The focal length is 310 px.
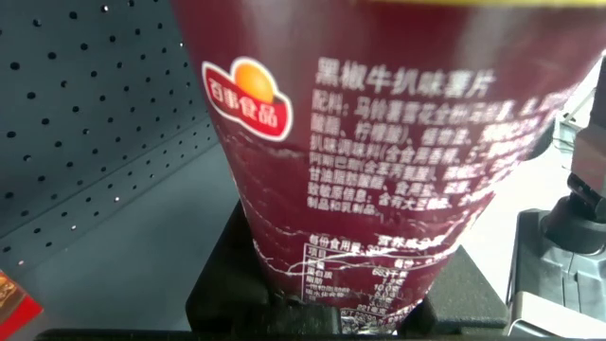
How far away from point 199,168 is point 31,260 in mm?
205

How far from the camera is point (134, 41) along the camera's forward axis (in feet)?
0.941

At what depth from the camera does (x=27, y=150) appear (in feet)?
0.833

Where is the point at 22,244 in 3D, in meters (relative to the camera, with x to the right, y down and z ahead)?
(-0.262, 0.066, 0.285)

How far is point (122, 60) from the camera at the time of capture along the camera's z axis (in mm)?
286

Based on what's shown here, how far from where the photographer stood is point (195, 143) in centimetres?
43.4

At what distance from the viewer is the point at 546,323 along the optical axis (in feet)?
1.267

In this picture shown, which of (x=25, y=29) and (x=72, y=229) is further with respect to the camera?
(x=72, y=229)

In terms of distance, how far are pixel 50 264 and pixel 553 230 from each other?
65.8 cm

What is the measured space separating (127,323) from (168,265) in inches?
2.52

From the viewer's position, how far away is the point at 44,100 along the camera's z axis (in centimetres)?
24.7

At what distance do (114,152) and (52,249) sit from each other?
4.57 inches

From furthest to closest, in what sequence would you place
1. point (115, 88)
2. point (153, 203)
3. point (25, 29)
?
point (153, 203), point (115, 88), point (25, 29)

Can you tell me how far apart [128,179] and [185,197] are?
69 mm

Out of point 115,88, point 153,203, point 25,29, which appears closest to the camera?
point 25,29

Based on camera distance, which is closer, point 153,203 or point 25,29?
point 25,29

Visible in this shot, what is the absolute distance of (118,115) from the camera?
31.0 centimetres

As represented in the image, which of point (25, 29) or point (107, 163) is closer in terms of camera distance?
point (25, 29)

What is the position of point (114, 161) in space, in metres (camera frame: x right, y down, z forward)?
(-0.204, -0.013, 0.331)

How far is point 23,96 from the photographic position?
233 millimetres

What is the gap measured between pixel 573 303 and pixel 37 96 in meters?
0.636

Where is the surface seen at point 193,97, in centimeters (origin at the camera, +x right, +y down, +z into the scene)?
(-13.7, -9.6, 38.7)

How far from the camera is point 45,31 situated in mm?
226
